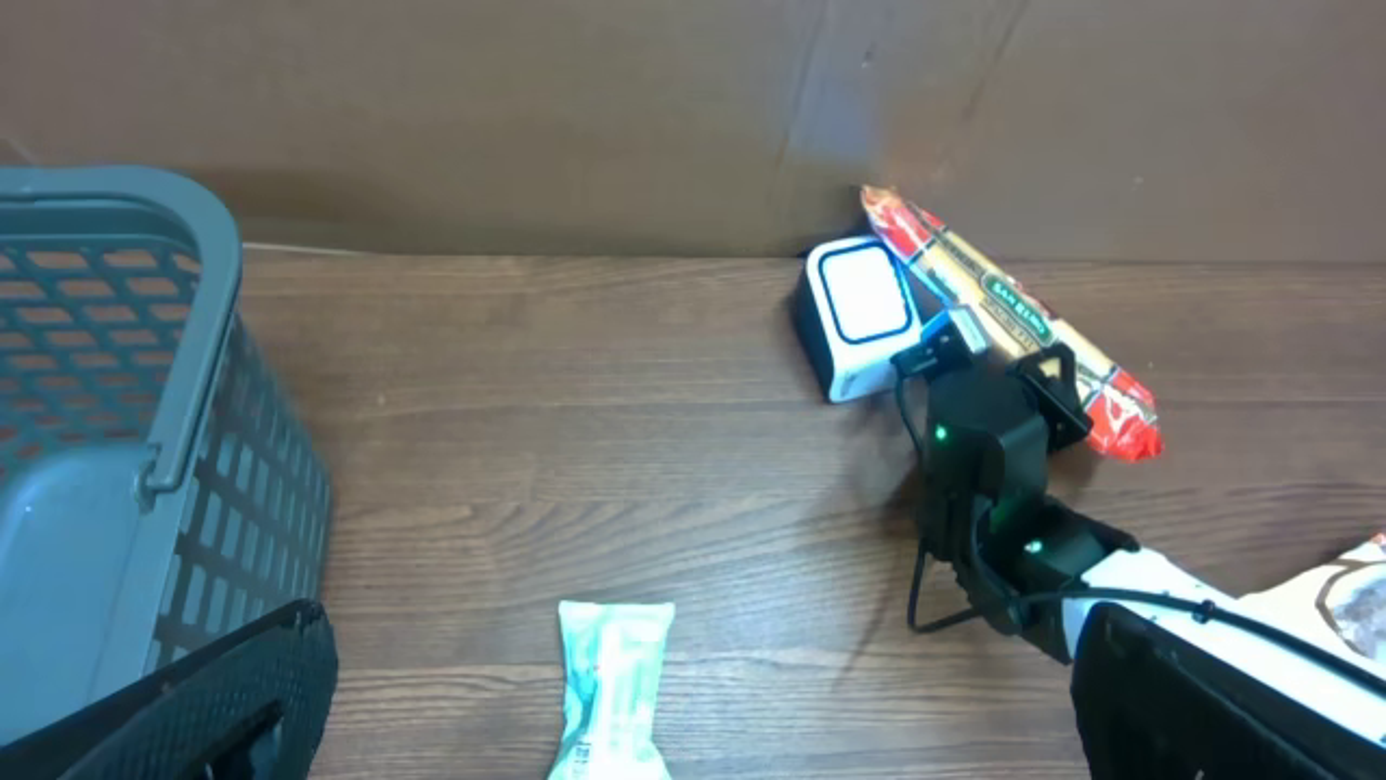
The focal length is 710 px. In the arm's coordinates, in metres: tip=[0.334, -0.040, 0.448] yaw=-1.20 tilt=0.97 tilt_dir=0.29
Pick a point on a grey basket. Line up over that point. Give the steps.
Grey basket: at (165, 490)
Spot straight below the gripper: (621, 752)
Gap right in the picture: about -0.201 m
Gap up in the picture: about 0.089 m
Picture right, in the arm's axes = (cos(yaw), sin(yaw)) = (cos(-1.20), sin(-1.20)) = (0.362, -0.932)
Picture up, in the arm's axes = (-sin(yaw), cos(yaw)) = (0.932, 0.362)
Move = gap right * picture right + gap up * picture up = -0.201 * (0.362, -0.932) + 0.089 * (0.932, 0.362) = (0.010, 0.220) m
Target = tip + move = (0.334, -0.040) + (0.010, 0.220) = (0.344, 0.180) m
Length of the move = sqrt(0.010^2 + 0.220^2) = 0.220 m
Lined up before moving (within 0.02 m)? 0.220 >= 0.02, so no
